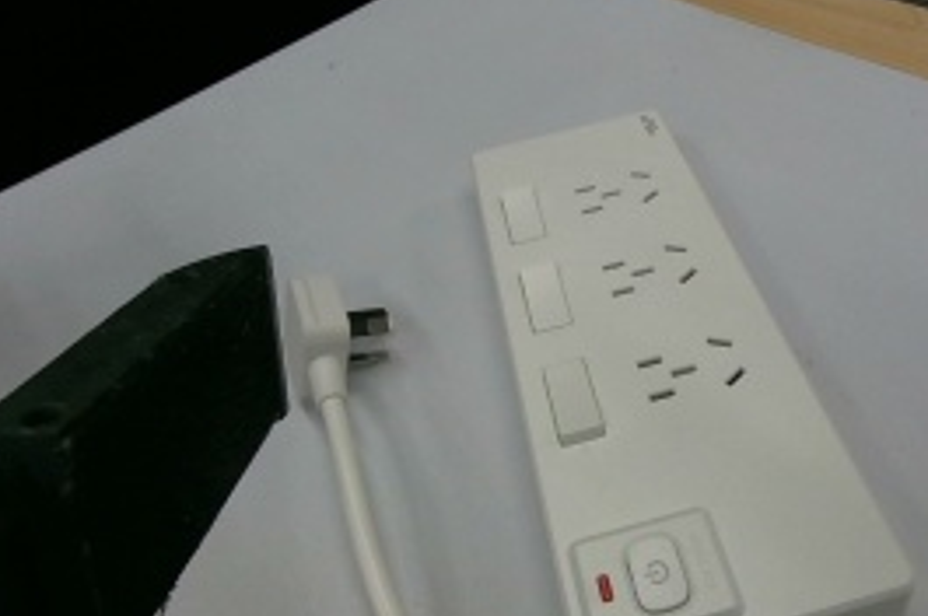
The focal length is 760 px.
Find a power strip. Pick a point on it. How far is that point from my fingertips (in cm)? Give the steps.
Where the fingertips would meet: pixel (619, 268), depth ≈ 11.2 cm
Power strip: pixel (684, 397), depth ≈ 22.7 cm
Forward = object depth − fingertip depth = 22.7 − 11.2 = 11.5 cm
Right of the fingertips ≈ 2.9 cm
Down from the fingertips ≈ 4.5 cm
Straight-line distance = √(forward² + right² + down²) = √(11.5² + 2.9² + 4.5²) = 12.7 cm
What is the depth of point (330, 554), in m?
0.233
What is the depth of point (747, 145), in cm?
34.7
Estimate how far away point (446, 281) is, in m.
0.312
